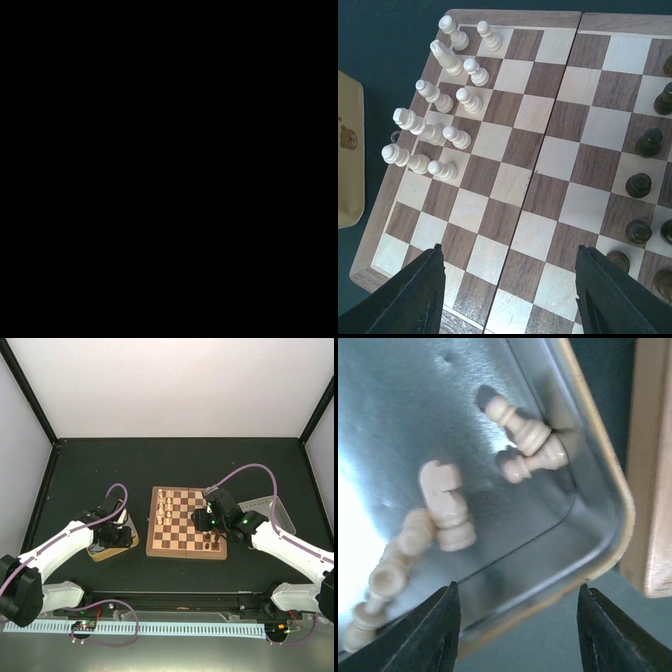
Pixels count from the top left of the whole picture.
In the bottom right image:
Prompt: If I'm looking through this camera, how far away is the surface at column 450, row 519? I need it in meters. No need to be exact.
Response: about 0.12 m

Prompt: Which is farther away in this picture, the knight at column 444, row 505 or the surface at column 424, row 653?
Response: the knight at column 444, row 505

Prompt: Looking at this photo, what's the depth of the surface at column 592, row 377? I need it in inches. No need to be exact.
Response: about 5 in

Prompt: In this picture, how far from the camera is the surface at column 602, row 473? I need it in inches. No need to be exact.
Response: about 4 in

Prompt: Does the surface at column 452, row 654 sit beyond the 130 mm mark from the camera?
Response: no

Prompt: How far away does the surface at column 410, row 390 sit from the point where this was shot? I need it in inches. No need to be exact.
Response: about 5 in

